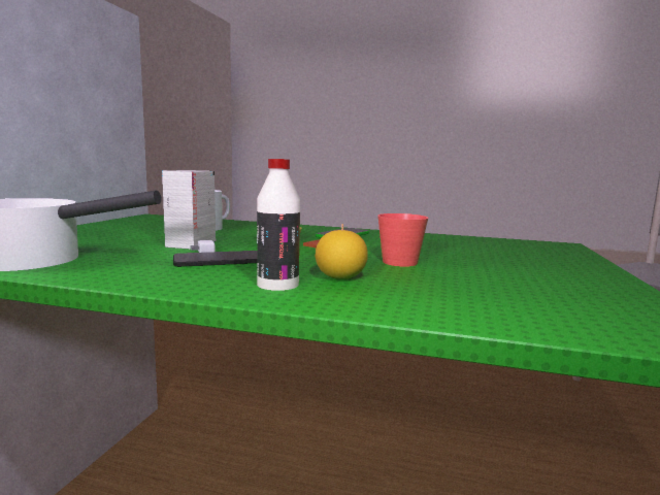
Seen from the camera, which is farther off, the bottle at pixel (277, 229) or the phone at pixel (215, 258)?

phone

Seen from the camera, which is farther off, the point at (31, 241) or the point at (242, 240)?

point at (242, 240)

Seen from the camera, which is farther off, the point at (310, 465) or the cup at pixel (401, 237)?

point at (310, 465)

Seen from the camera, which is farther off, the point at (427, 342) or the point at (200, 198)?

point at (200, 198)

